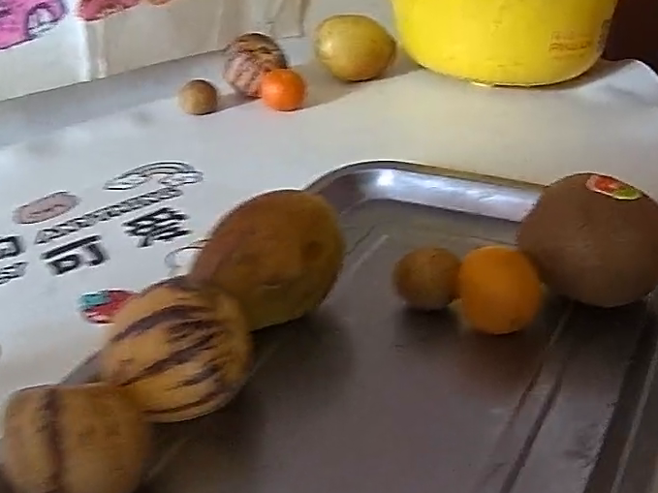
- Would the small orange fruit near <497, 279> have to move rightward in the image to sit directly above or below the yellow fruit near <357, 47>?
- no
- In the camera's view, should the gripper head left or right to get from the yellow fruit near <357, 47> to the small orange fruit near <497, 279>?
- right
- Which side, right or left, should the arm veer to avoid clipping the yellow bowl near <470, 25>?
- left
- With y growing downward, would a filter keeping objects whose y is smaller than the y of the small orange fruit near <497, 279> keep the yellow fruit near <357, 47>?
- yes
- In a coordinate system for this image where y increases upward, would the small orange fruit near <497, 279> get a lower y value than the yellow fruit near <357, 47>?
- yes
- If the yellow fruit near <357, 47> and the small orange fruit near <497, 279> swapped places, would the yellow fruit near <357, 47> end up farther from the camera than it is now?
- no
